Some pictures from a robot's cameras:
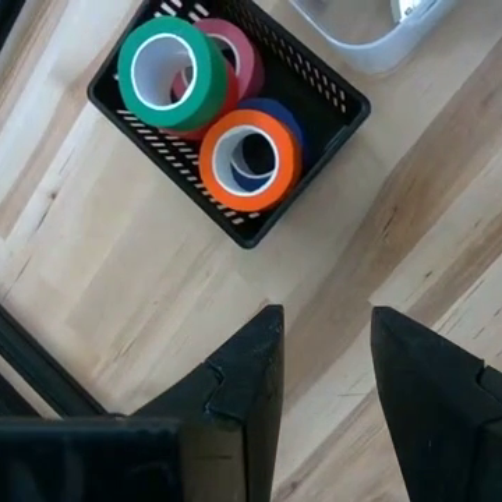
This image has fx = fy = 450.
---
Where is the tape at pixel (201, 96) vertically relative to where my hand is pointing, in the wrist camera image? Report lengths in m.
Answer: up by 0.053 meters
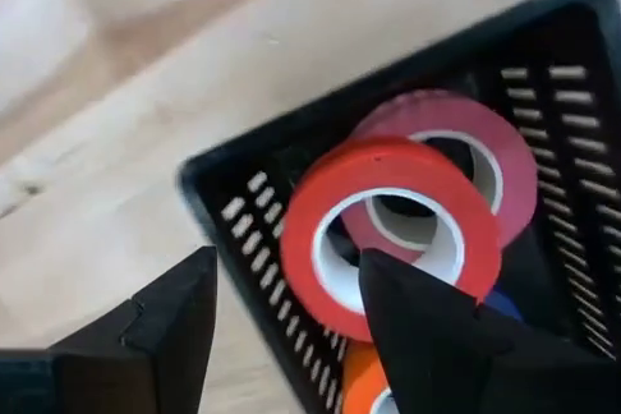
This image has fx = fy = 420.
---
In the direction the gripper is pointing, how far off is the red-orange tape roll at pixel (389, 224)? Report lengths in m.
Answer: 0.035 meters
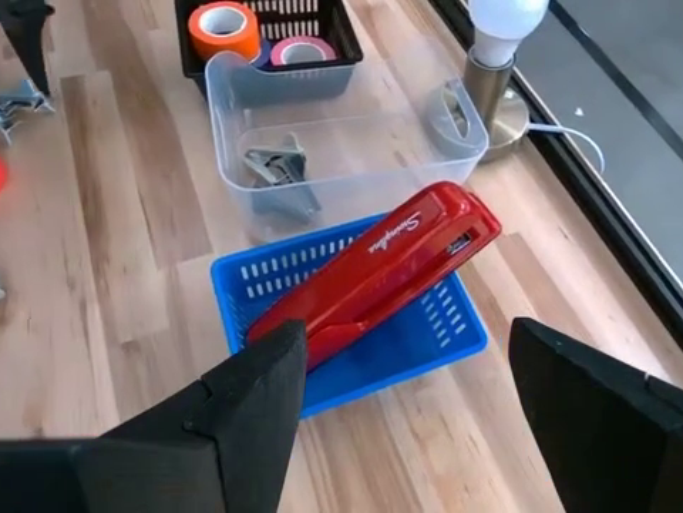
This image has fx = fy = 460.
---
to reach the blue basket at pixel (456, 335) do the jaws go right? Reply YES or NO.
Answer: YES
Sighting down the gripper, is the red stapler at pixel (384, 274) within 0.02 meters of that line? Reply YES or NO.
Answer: NO
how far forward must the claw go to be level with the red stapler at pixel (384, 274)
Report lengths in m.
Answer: 0.143 meters
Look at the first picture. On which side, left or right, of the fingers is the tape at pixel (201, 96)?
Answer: left
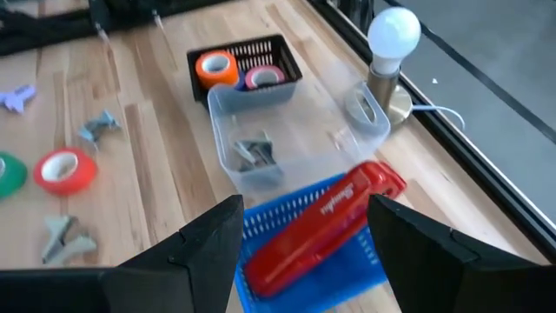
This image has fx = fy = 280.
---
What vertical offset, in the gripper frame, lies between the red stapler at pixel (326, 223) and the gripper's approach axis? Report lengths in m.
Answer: down by 0.081 meters
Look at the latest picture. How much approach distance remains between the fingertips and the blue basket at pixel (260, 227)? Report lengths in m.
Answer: 0.171 meters
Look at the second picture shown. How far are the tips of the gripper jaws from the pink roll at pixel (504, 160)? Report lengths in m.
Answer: 0.075 meters
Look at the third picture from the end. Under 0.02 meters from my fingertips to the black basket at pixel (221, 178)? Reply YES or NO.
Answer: NO
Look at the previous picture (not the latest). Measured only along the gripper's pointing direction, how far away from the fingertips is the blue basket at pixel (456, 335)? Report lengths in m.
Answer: 0.175 meters
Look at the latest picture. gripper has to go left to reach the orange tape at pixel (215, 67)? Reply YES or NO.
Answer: YES
